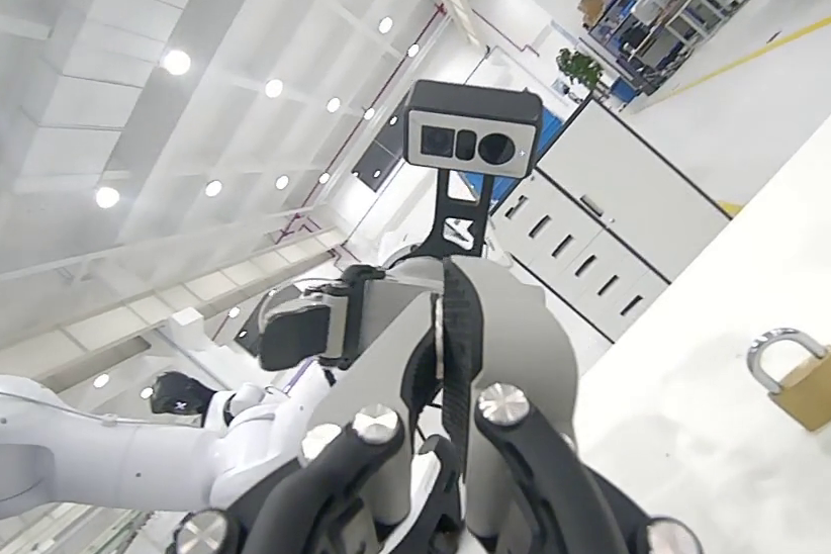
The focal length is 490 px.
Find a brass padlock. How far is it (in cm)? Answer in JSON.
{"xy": [826, 383], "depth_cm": 25.9}
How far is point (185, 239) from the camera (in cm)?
544.1
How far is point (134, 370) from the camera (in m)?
5.457
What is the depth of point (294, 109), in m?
5.589
